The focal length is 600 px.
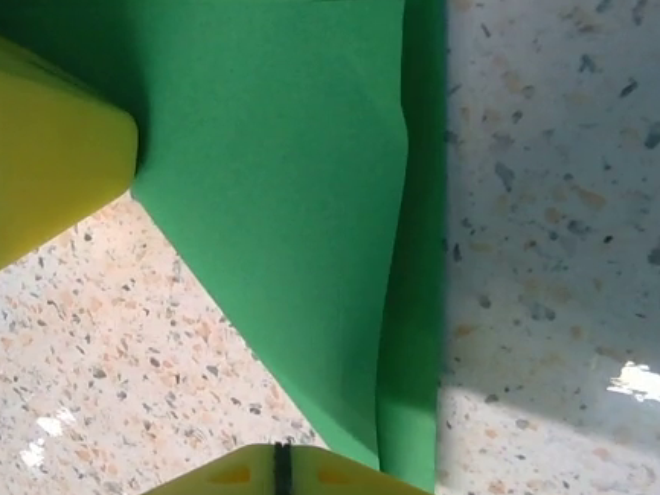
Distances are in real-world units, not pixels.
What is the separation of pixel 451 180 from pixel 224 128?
40mm

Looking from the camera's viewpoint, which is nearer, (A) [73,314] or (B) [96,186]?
(B) [96,186]

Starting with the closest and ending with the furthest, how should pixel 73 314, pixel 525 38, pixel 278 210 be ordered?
pixel 525 38 → pixel 278 210 → pixel 73 314

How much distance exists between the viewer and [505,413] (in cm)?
10.5

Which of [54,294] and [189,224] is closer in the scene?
[189,224]

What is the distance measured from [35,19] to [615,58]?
0.10m

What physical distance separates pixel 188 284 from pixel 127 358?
0.103 ft

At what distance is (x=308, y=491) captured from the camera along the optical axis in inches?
2.92

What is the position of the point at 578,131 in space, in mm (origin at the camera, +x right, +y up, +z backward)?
(34, 16, -86)

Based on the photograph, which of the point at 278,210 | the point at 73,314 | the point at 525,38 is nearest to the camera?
the point at 525,38

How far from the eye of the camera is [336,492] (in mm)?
74

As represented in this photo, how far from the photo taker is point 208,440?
13.8cm

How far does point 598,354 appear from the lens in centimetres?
9.5

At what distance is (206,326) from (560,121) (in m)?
0.08

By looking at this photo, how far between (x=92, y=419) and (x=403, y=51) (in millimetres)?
124

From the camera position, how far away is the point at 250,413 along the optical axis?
130 mm

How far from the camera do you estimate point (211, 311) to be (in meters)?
0.12

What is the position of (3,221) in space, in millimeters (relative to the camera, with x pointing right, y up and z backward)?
(-50, 4, -87)

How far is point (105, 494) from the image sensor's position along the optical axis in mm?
164

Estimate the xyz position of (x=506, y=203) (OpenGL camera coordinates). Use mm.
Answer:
(27, 7, -93)

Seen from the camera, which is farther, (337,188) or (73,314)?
(73,314)

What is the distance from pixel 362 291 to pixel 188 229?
3.7 centimetres

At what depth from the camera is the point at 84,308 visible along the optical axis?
0.458ft
